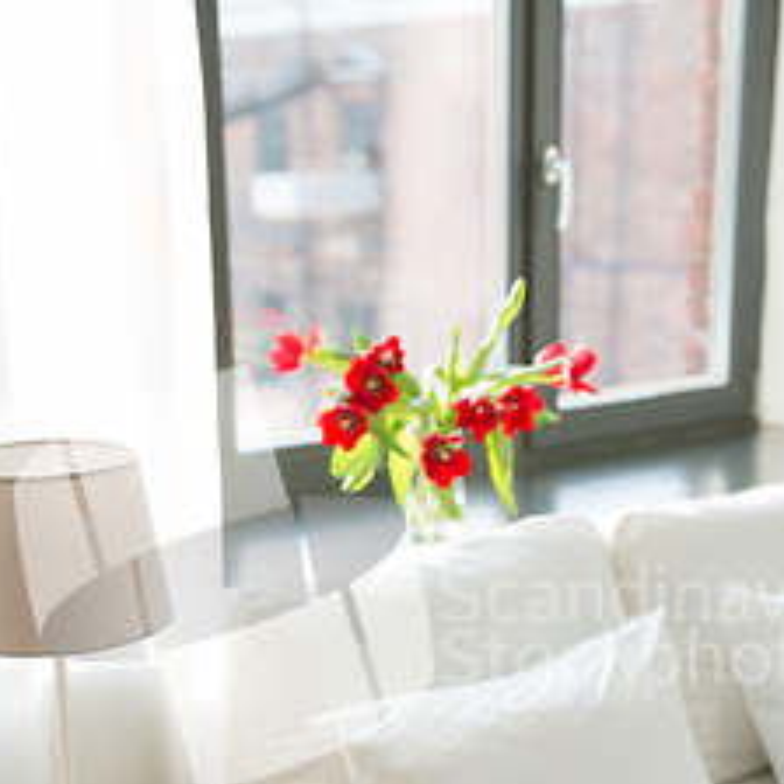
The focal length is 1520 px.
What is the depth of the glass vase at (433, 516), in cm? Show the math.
Endpoints: (423, 474), (423, 545)
True span ≈ 10.2 cm
Span in the image = 545 − 474 = 71 px
Depth = focal length × true span / span in the image = 1520 × 10.2 / 71 = 218.4 cm
